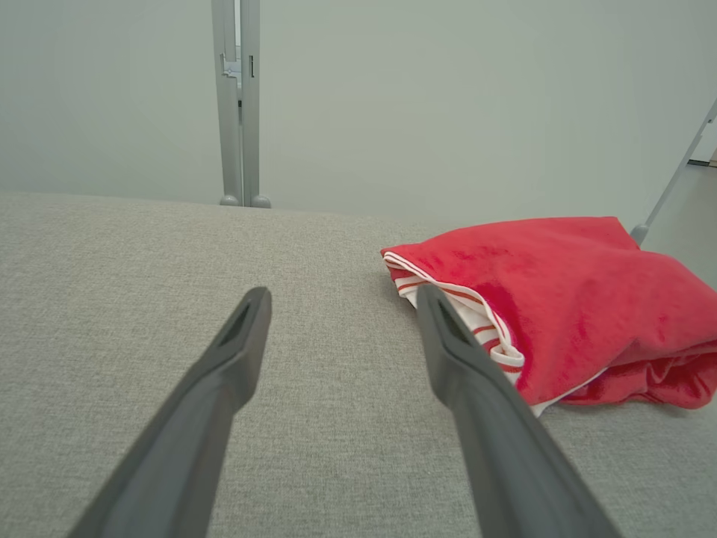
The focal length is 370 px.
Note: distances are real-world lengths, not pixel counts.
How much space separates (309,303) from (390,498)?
0.14 metres

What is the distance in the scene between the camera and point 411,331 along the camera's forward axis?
28.3 cm

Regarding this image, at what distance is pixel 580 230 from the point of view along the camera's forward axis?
304 millimetres

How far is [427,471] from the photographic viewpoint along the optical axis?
0.20 metres

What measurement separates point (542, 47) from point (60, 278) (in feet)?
2.36

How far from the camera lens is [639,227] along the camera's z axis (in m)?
0.84

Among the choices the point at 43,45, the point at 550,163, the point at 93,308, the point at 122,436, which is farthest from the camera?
the point at 550,163

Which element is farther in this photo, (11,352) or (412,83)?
(412,83)

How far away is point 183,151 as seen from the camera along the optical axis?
2.012ft

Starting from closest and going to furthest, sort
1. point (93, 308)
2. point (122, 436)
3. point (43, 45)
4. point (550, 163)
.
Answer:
point (122, 436) < point (93, 308) < point (43, 45) < point (550, 163)

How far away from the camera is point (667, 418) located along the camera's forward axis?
263mm

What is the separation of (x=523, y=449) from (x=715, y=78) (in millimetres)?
923

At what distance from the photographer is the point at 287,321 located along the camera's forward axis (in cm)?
26.6

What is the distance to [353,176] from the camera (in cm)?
68.4

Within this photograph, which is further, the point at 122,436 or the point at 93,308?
the point at 93,308

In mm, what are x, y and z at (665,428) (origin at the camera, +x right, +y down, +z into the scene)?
(207, 107, 255)

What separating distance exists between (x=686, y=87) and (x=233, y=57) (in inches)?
30.80

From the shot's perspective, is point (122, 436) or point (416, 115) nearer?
point (122, 436)

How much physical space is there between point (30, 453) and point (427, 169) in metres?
0.67

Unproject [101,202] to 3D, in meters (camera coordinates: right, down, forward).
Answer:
(-0.284, -0.073, 0.380)

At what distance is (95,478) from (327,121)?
22.88 inches

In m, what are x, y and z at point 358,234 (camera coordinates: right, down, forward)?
(-0.001, -0.038, 0.401)

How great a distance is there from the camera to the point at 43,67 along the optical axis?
0.51m
